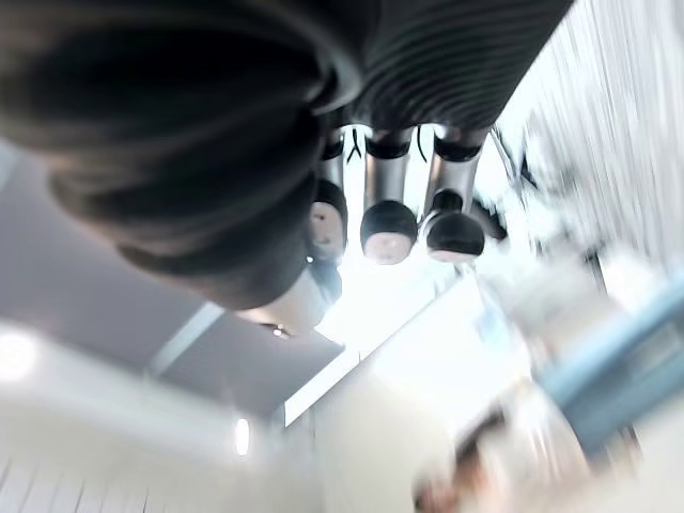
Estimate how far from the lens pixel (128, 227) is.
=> about 0.06 m
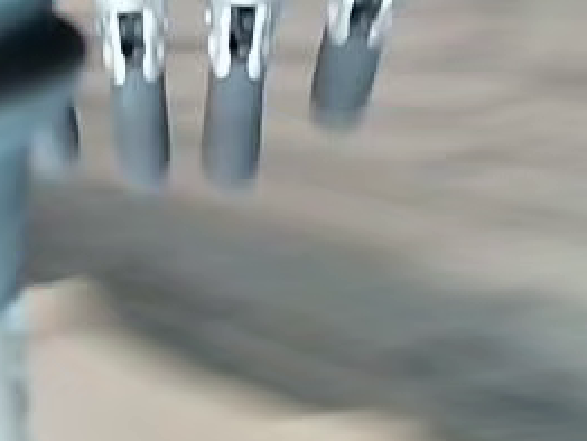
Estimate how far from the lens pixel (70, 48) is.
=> about 0.07 m
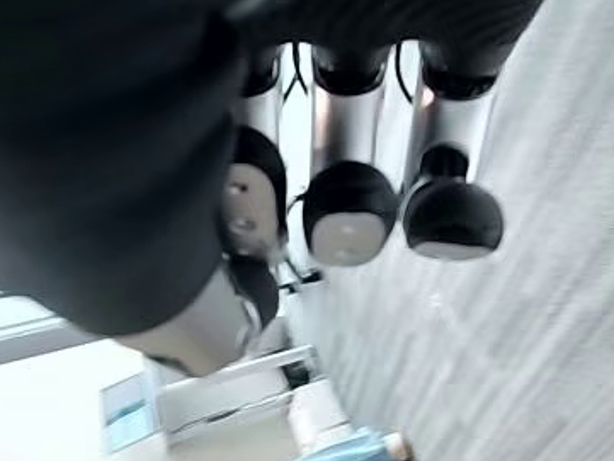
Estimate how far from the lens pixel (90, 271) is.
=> about 0.07 m
